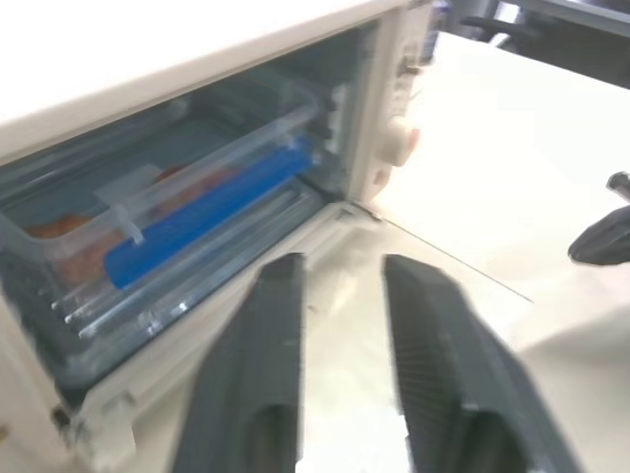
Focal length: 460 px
- How much distance lies between the spot at pixel x=418, y=27 and the food container near x=164, y=211, point to point? Answer in millimeters. No need to be exact. Return JSON.
- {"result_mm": 175}
- Would you say the food container near x=164, y=211 is behind the spot at pixel x=148, y=77, depth-wise, from the camera's view? Return JSON.
- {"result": true}
- Camera-to-spot at pixel x=328, y=261 range? Answer in millimeters. No need to be exact. Return JSON.
- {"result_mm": 345}
